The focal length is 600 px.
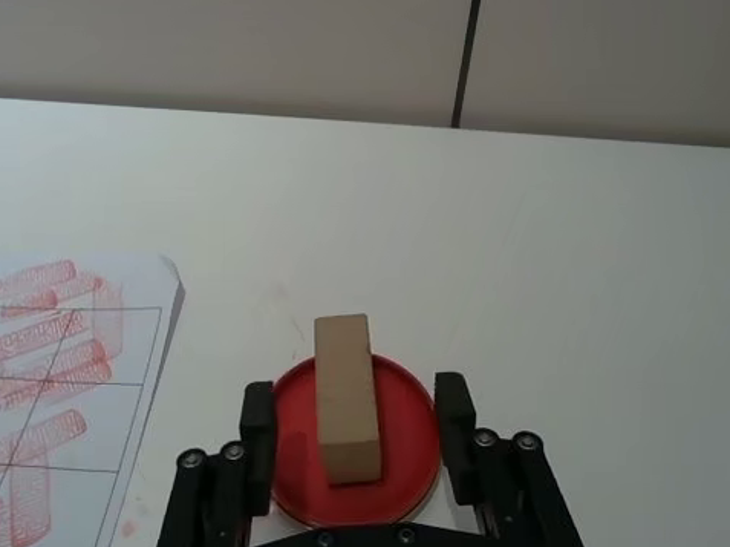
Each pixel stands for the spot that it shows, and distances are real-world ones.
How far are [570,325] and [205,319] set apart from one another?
154 mm

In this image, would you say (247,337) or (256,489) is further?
(247,337)

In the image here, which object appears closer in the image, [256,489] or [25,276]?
[256,489]

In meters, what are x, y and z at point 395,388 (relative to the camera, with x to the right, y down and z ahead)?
(0.010, 0.040, 0.213)

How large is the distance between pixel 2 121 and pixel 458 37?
255mm

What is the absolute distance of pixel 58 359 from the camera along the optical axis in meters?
0.23

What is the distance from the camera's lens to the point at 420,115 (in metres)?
0.35

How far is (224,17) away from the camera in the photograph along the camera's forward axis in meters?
0.32

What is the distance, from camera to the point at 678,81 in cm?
33.2

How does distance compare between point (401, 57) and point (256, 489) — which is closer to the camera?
point (256, 489)

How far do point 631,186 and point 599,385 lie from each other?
0.12m

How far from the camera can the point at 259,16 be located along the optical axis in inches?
12.56

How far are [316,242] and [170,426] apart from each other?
103 mm

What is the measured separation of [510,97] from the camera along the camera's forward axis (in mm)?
343

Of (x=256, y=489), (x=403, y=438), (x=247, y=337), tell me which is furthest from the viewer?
(x=247, y=337)

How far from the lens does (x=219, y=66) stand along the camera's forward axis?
13.43 inches

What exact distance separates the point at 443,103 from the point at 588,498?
8.80 inches

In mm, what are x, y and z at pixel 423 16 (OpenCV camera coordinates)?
(31, -137, 314)

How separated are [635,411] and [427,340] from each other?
8.5cm

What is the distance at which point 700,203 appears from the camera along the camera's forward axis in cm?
31.1

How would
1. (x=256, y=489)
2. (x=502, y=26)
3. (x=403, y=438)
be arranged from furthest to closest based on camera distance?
(x=502, y=26) > (x=403, y=438) > (x=256, y=489)

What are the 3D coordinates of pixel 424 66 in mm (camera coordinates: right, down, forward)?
(33, -116, 333)

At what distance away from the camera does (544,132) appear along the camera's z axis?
14.05 inches
